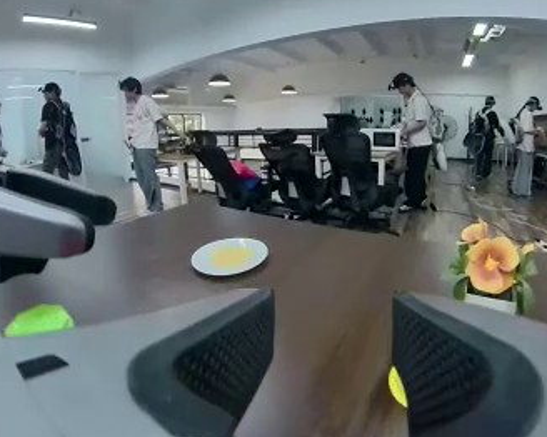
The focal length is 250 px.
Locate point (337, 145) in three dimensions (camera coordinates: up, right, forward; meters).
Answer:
(0.548, 0.477, 1.809)

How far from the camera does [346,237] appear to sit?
1.953 ft

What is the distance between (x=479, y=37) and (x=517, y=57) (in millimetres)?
1077

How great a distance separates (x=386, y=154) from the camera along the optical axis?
7.412 feet

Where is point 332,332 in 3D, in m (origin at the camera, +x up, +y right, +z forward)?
(-0.155, 0.073, 0.325)

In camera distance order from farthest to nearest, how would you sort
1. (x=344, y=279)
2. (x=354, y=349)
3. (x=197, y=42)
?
(x=197, y=42) > (x=344, y=279) > (x=354, y=349)

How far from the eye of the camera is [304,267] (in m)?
0.49

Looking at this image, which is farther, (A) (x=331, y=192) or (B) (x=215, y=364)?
(A) (x=331, y=192)

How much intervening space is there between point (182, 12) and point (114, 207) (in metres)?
4.69

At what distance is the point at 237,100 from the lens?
16.664 feet

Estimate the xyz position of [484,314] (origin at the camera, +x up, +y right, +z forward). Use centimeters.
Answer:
(-3.3, 6.2, 6.0)

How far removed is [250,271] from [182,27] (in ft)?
14.79

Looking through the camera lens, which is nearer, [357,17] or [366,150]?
[366,150]

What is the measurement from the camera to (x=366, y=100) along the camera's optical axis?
13.563 ft

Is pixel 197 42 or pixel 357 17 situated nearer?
pixel 357 17

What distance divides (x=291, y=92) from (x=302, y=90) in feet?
0.78

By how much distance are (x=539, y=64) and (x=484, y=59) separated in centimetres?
109.8

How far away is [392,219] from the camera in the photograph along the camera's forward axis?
2.44 m

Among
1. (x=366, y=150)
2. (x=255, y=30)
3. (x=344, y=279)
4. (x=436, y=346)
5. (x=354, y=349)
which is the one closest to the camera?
(x=436, y=346)

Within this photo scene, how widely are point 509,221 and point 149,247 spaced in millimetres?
3166

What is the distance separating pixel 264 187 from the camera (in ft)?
8.01

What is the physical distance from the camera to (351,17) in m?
2.02

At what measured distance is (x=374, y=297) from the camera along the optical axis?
37.7 centimetres
